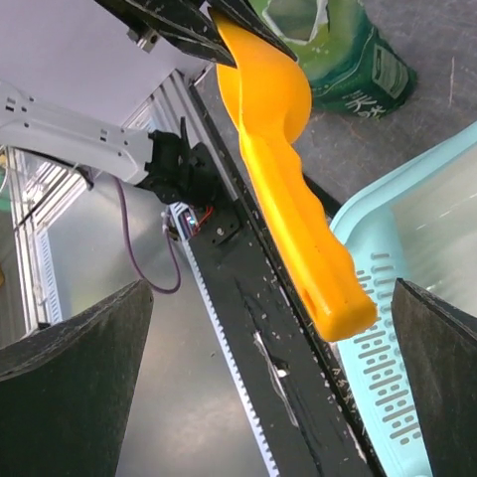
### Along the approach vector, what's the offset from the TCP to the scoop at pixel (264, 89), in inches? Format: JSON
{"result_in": 4}

